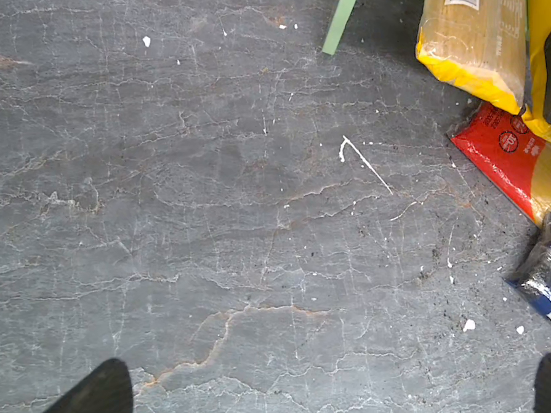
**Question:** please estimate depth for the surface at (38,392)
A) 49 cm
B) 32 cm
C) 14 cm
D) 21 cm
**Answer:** B

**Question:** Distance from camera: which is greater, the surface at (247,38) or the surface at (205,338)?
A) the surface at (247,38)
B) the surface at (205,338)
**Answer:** A

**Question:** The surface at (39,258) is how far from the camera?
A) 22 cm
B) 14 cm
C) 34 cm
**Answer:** C

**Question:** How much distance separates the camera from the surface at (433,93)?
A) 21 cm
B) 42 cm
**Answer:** B

